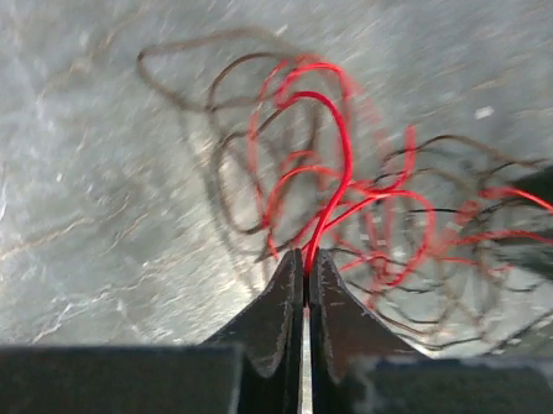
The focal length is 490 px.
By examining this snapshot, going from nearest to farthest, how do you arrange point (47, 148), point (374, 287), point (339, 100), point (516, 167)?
1. point (47, 148)
2. point (339, 100)
3. point (374, 287)
4. point (516, 167)

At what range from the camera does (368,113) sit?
0.818 ft

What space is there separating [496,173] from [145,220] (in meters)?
0.209

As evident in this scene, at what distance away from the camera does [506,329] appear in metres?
0.309

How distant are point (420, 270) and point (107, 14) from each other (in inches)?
8.01

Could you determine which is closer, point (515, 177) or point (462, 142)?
point (462, 142)

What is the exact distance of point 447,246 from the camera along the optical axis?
281mm

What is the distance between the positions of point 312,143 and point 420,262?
97 millimetres

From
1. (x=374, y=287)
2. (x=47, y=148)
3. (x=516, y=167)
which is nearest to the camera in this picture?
(x=47, y=148)

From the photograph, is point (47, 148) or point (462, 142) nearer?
point (47, 148)

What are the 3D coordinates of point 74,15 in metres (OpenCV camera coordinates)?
(-0.078, -0.075, 0.193)

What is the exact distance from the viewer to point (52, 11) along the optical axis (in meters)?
0.191

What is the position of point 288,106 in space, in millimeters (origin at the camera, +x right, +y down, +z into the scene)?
(6, -48, 232)

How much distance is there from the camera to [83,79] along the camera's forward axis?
197mm

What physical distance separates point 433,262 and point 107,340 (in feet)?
0.583

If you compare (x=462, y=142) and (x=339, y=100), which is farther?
(x=462, y=142)

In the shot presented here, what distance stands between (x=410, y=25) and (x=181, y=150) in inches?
5.49

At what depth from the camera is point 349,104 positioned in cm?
24.5

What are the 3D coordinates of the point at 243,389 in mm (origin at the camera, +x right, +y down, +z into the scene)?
(-3, 16, 42)

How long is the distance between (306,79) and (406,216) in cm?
9.5

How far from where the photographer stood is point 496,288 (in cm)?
30.1

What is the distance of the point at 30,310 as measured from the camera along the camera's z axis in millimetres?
199

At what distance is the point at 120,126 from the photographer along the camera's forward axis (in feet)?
0.671
